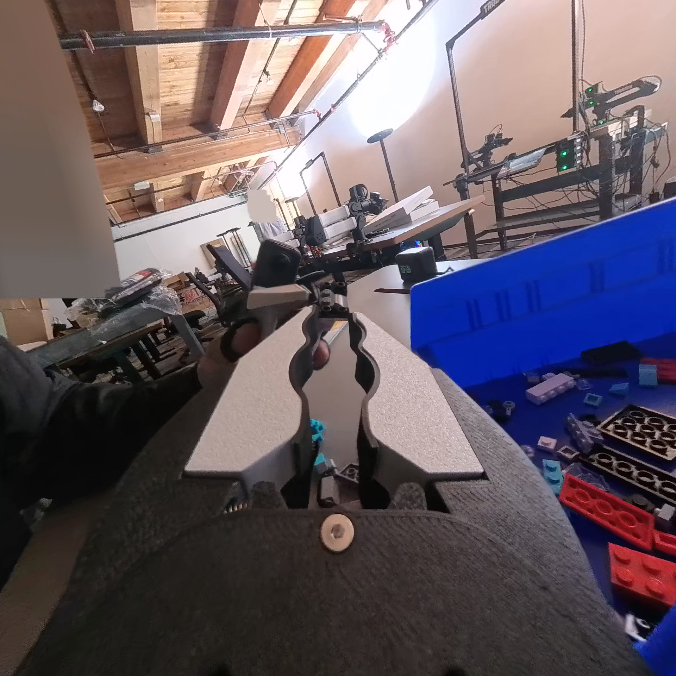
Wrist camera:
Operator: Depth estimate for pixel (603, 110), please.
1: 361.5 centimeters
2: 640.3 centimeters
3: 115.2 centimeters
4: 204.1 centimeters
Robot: 4: 204.1 centimeters
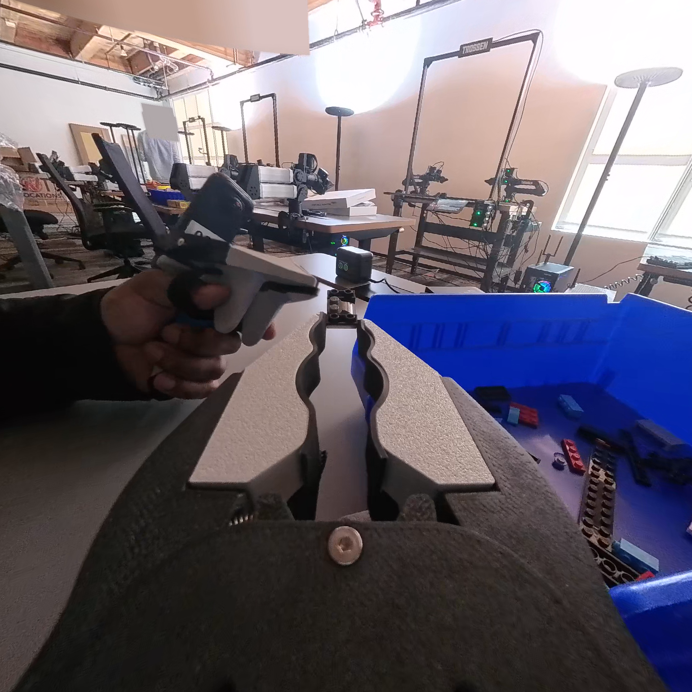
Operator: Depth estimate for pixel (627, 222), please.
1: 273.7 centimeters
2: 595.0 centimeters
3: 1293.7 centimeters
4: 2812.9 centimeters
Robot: 1: 273.7 centimeters
